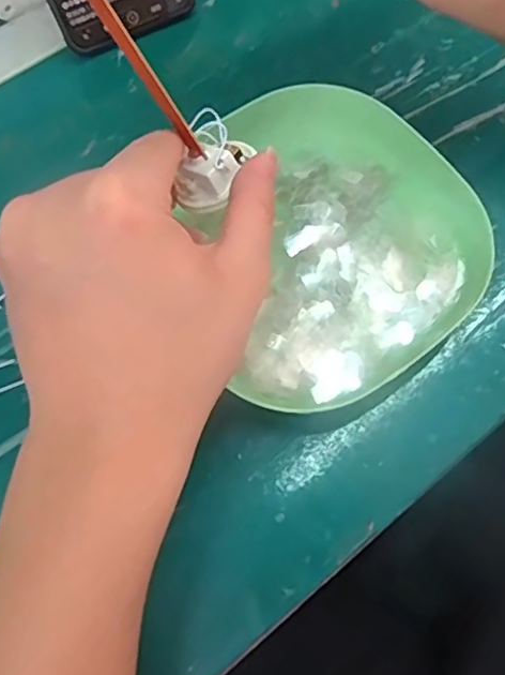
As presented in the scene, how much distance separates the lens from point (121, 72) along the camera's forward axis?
0.341 meters

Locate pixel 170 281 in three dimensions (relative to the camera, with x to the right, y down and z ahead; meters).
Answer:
(-0.025, -0.018, 0.198)

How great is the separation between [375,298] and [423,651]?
258 millimetres

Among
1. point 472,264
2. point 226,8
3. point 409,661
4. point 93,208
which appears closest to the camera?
point 93,208

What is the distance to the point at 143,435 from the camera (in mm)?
202

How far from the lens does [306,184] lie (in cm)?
31.0

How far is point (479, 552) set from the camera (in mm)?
448

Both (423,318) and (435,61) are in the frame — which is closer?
(423,318)

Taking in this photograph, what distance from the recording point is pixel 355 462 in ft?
0.898

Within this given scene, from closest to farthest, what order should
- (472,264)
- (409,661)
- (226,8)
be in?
(472,264), (226,8), (409,661)

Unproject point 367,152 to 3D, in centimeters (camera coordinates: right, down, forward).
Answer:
(5.8, -9.3, 30.7)

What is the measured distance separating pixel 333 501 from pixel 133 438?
10.4cm

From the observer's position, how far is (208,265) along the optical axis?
0.208 meters

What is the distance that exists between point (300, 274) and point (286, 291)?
0.011 meters

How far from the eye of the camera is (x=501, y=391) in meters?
0.280

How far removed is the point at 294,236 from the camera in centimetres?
30.1

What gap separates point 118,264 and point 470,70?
0.250 m

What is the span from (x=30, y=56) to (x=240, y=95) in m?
0.120

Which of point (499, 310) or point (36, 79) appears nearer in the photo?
point (499, 310)

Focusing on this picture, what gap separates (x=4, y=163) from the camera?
0.327 meters

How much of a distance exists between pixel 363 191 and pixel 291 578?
0.176 meters

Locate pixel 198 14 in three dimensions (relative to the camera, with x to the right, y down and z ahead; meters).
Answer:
(-0.032, -0.192, 0.356)

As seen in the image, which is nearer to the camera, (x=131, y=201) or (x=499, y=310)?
(x=131, y=201)
